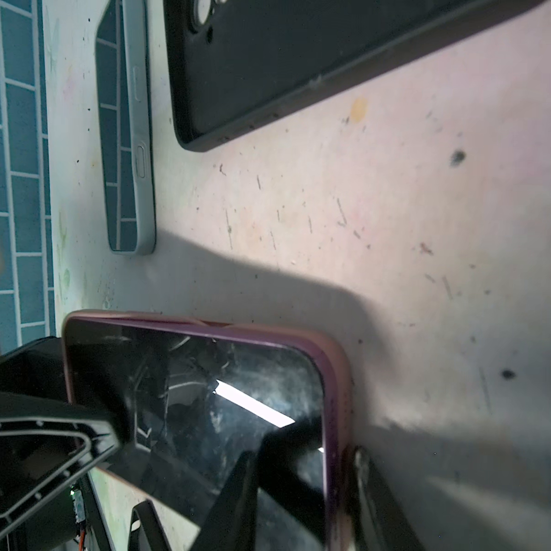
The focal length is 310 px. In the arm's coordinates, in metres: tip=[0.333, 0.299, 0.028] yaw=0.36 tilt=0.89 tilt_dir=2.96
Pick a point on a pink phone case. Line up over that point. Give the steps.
Pink phone case: at (335, 382)
Spot straight below the gripper: (296, 465)
Gap right in the picture ≈ 0.011 m
Gap up in the picture ≈ 0.026 m
Picture right, in the arm's axes = (cos(yaw), sin(yaw)) = (cos(0.36), sin(0.36)) = (0.936, 0.352)
Picture up, in the arm's axes = (-sin(yaw), cos(yaw)) = (-0.352, 0.936)
Move = gap right × picture right + gap up × picture up = 0.011 × (0.936, 0.352) + 0.026 × (-0.352, 0.936) = (0.001, 0.028) m
Target = tip + move = (0.333, 0.299) + (0.001, 0.028) = (0.334, 0.327) m
Distance to move = √(0.001² + 0.028²) = 0.028 m
Lined up before moving (within 0.02 m)? 0.028 ≥ 0.02, so no
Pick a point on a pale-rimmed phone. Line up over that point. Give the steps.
Pale-rimmed phone: at (131, 143)
Spot straight below the gripper: (296, 465)
Gap right in the picture ≈ -0.140 m
Gap up in the picture ≈ 0.127 m
Picture right, in the arm's axes = (cos(yaw), sin(yaw)) = (cos(0.36), sin(0.36)) = (0.936, 0.352)
Picture up, in the arm's axes = (-sin(yaw), cos(yaw)) = (-0.352, 0.936)
Move = gap right × picture right + gap up × picture up = -0.140 × (0.936, 0.352) + 0.127 × (-0.352, 0.936) = (-0.176, 0.070) m
Target = tip + move = (0.333, 0.299) + (-0.176, 0.070) = (0.157, 0.369) m
Distance to move = √((-0.176)² + 0.070²) = 0.189 m
Lined up before moving (within 0.02 m)? 0.189 ≥ 0.02, so no
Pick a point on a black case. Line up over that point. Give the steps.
Black case: at (305, 63)
Spot straight below the gripper: (296, 465)
Gap right in the picture ≈ -0.004 m
Gap up in the picture ≈ 0.115 m
Picture right, in the arm's axes = (cos(yaw), sin(yaw)) = (cos(0.36), sin(0.36)) = (0.936, 0.352)
Picture up, in the arm's axes = (-sin(yaw), cos(yaw)) = (-0.352, 0.936)
Move = gap right × picture right + gap up × picture up = -0.004 × (0.936, 0.352) + 0.115 × (-0.352, 0.936) = (-0.044, 0.106) m
Target = tip + move = (0.333, 0.299) + (-0.044, 0.106) = (0.289, 0.405) m
Distance to move = √((-0.044)² + 0.106²) = 0.115 m
Lined up before moving (within 0.02 m)? 0.115 ≥ 0.02, so no
